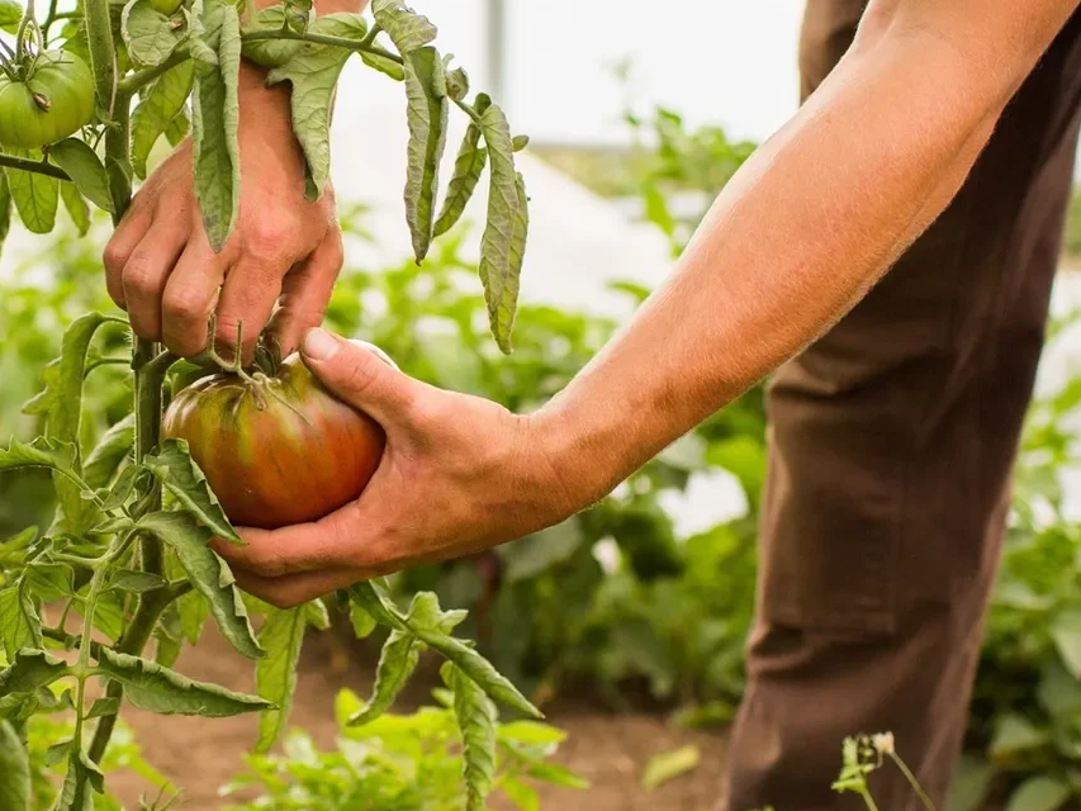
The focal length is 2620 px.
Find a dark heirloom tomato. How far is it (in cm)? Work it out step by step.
Pixel: (275, 445)
Edge pixels: (165, 411), (374, 474)
Size in the image = √((374 - 165)² + (474 - 411)²) = 218 px
True size ≈ 9.6 cm
Depth = focal length · true size / size in the image = 2620 · 9.6 / 218 = 115.4 cm
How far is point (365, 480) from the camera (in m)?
1.185
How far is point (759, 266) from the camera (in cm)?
120.8
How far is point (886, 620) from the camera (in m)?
1.665
